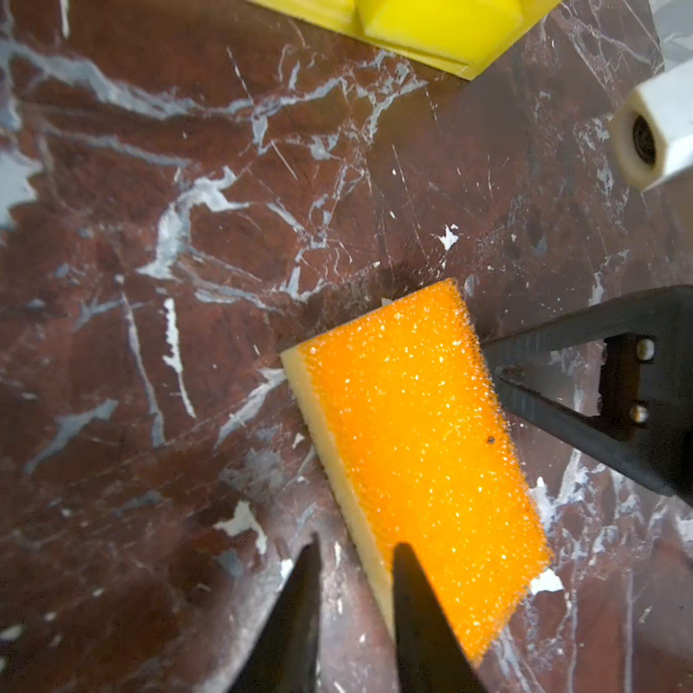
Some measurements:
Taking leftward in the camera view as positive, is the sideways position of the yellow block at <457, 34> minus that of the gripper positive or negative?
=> negative
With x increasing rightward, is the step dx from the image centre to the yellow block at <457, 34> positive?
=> yes
